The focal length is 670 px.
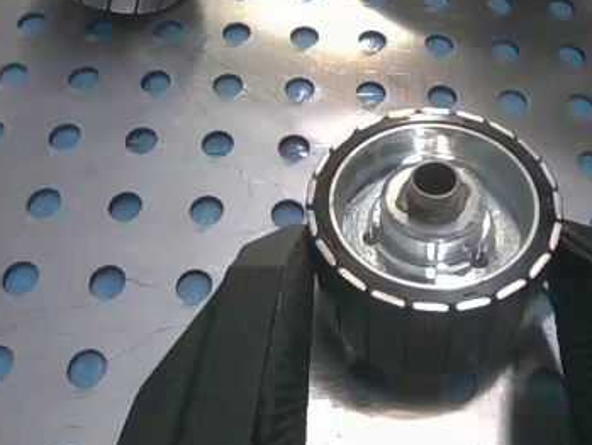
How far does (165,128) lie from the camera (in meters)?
0.13

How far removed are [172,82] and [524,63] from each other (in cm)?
7.6

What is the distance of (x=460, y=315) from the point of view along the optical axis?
0.307ft

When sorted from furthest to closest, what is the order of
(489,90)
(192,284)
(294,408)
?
(489,90), (192,284), (294,408)

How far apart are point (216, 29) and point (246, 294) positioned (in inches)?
3.09

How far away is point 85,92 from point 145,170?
0.02 metres

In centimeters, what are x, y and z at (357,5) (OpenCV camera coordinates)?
(1.4, -5.0, 15.0)

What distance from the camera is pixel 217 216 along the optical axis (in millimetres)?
123

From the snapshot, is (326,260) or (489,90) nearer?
(326,260)

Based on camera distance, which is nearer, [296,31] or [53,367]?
[53,367]

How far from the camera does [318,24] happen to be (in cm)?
14.7

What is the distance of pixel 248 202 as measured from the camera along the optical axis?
124 mm

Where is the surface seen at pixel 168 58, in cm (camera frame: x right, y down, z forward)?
(-2.7, -3.5, 14.2)

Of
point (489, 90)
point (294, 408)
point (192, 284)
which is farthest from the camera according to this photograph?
point (489, 90)

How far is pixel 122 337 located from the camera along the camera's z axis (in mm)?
112

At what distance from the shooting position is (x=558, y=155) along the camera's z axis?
0.13m

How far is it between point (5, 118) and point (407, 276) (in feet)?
0.28

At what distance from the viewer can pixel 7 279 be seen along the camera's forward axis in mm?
118

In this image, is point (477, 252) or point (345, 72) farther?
point (345, 72)

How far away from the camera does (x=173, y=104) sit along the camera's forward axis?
0.14 m

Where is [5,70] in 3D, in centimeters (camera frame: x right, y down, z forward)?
(-6.0, -3.2, 14.2)

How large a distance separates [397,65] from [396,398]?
72 millimetres

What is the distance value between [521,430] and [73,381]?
0.231 feet
